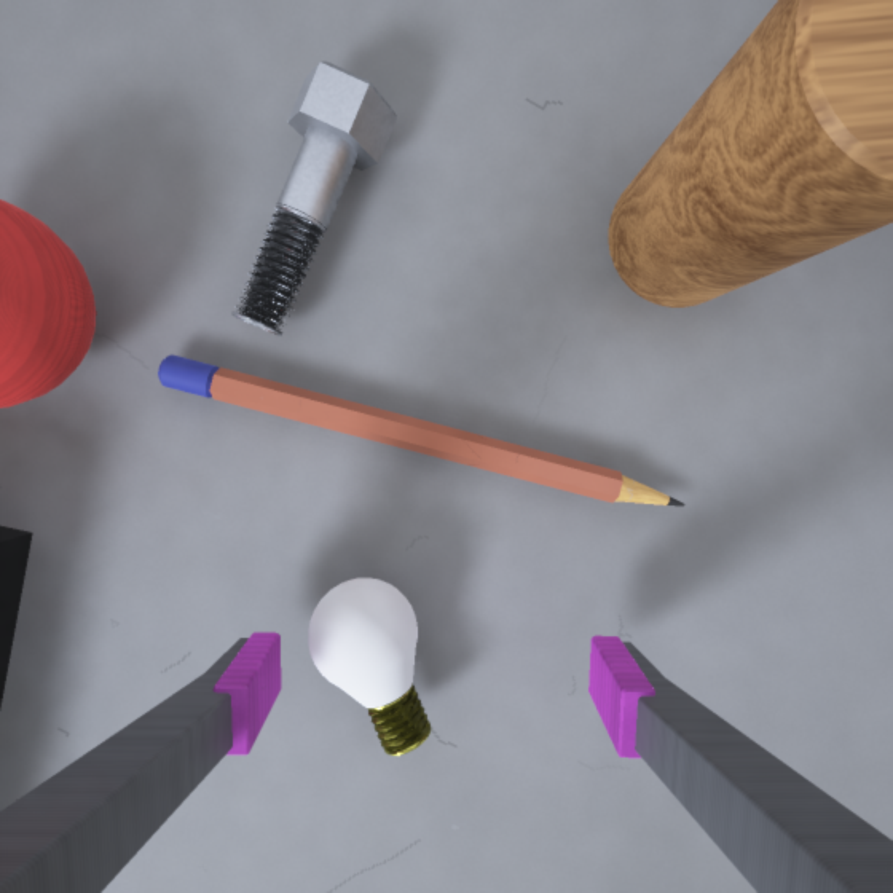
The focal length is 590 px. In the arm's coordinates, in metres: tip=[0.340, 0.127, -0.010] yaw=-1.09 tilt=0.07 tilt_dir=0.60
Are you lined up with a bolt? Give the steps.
Bolt: at (314, 184)
Where the gripper would land: (436, 639)
Gap right in the picture ≈ -0.027 m
Gap up in the picture ≈ 0.103 m
Picture right, in the arm's axes = (cos(yaw), sin(yaw)) = (cos(-1.09), sin(-1.09)) = (0.462, -0.887)
Picture up, in the arm's axes = (-sin(yaw), cos(yaw)) = (0.887, 0.462)
Move = gap right · picture right + gap up · picture up = -0.027 · (0.462, -0.887) + 0.103 · (0.887, 0.462) = (0.079, 0.072) m
Goal = tip + move = (0.340, 0.127) + (0.079, 0.072) = (0.419, 0.199) m
Length of the move = √(0.079² + 0.072²) = 0.107 m
Lined up (within 0.02 m)? 0.107 ≥ 0.02, so no
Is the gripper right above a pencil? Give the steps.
Pencil: at (405, 432)
Where the gripper would land: (436, 639)
Gap right in the picture ≈ -0.009 m
Gap up in the picture ≈ 0.051 m
Picture right, in the arm's axes = (cos(yaw), sin(yaw)) = (cos(-1.09), sin(-1.09)) = (0.462, -0.887)
Picture up, in the arm's axes = (-sin(yaw), cos(yaw)) = (0.887, 0.462)
Move = gap right · picture right + gap up · picture up = -0.009 · (0.462, -0.887) + 0.051 · (0.887, 0.462) = (0.041, 0.032) m
Goal = tip + move = (0.340, 0.127) + (0.041, 0.032) = (0.381, 0.159) m
Length of the move = √(0.041² + 0.032²) = 0.052 m
Lined up (within 0.02 m)? 0.052 ≥ 0.02, so no
